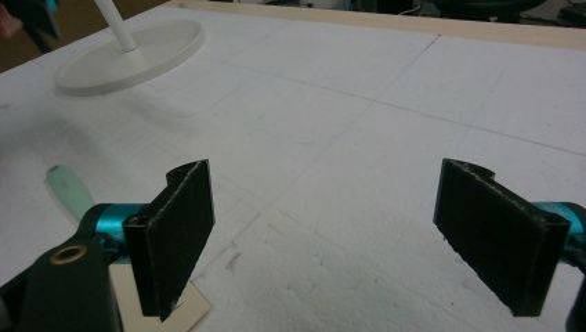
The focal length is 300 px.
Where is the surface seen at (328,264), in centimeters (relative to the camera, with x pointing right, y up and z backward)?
(1.8, -4.9, -14.8)

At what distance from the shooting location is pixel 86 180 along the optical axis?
0.24 m

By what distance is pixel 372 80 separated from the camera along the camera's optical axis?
0.857 ft

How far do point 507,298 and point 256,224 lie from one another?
0.13 m

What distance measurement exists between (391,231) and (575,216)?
0.09m

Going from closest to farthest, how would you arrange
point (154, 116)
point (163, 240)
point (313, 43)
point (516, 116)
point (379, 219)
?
point (163, 240), point (379, 219), point (516, 116), point (154, 116), point (313, 43)

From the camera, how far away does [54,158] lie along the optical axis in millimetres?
273

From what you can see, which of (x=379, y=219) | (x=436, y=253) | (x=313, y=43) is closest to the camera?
(x=436, y=253)

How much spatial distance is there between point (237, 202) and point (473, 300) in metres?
0.13

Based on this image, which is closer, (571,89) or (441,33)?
(571,89)

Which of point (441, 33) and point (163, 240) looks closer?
point (163, 240)

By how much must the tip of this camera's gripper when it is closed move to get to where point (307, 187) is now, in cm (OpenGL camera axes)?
(0.0, -0.7, -7.5)

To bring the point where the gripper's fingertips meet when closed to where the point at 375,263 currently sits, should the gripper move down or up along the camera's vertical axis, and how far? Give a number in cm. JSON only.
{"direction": "down", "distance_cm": 4.0}

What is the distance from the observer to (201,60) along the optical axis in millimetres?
375

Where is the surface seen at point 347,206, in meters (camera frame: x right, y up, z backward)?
(0.031, -0.023, -0.171)

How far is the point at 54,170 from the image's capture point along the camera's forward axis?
254 mm

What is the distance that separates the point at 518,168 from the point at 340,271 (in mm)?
117

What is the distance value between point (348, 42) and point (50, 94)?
0.39 meters

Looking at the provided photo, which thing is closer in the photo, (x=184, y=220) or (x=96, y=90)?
(x=184, y=220)

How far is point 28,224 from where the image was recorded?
21.5cm

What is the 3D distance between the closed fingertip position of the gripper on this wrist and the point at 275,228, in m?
0.07

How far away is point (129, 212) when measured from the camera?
0.247ft

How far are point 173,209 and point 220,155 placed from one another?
0.16 meters

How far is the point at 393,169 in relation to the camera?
0.18m

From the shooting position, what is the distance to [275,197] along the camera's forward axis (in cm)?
18.7

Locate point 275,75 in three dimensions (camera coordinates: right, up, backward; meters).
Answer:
(-0.017, 0.091, -0.304)

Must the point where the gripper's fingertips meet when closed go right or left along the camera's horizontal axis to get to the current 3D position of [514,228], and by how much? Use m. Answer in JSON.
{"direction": "right", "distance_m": 0.040}
